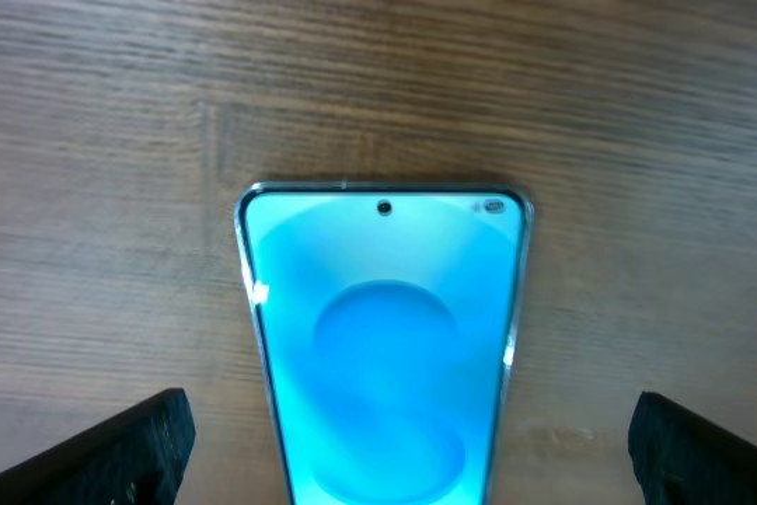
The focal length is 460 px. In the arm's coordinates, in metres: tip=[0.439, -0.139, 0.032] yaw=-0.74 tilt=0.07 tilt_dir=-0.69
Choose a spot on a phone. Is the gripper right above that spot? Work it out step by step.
Phone: at (384, 264)
Spot straight below the gripper: (406, 319)
Gap right in the image ≈ -0.006 m
Gap up in the image ≈ 0.017 m
Image right, in the arm's axes = (cos(yaw), sin(yaw)) = (cos(-0.74), sin(-0.74)) = (0.738, -0.674)
Image up, in the arm's axes = (-sin(yaw), cos(yaw)) = (0.674, 0.738)
Move = gap right × image right + gap up × image up = -0.006 × (0.738, -0.674) + 0.017 × (0.674, 0.738) = (0.007, 0.017) m
Goal = tip + move = (0.439, -0.139) + (0.007, 0.017) = (0.446, -0.122) m
Length of the move = √(0.007² + 0.017²) = 0.018 m
Lined up (within 0.02 m)? 0.018 < 0.02, so yes
